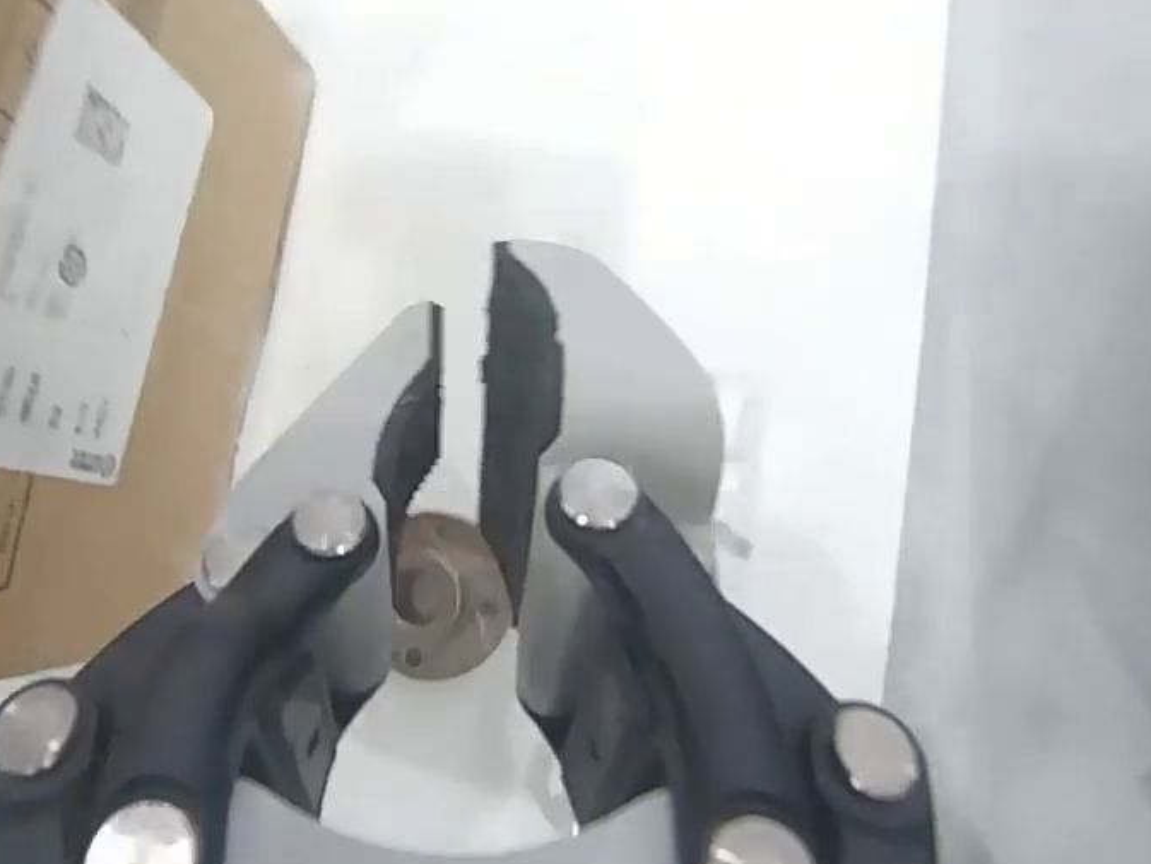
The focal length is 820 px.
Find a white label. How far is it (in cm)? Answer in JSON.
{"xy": [41, 358], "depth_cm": 22.2}
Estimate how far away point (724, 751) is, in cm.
6.6
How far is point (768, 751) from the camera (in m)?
0.066
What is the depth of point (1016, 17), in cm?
89.6
